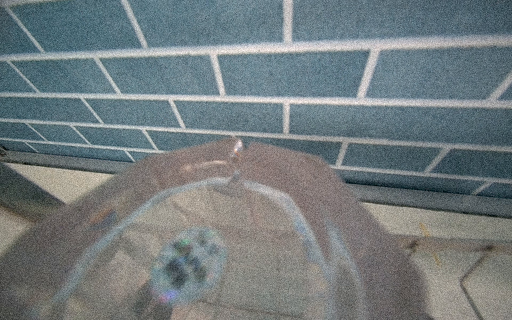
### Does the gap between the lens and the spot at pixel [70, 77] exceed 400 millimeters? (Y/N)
N.

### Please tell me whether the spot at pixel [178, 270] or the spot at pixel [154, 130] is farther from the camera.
The spot at pixel [154, 130].

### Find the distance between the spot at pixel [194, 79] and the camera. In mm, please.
About 173 millimeters.

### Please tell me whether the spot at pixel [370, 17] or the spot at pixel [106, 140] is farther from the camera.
The spot at pixel [106, 140].

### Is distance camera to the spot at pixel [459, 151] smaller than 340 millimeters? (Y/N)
Y.

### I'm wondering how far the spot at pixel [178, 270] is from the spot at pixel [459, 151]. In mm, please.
About 276 millimeters.

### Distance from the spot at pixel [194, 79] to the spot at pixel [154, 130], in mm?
About 103 millimeters.

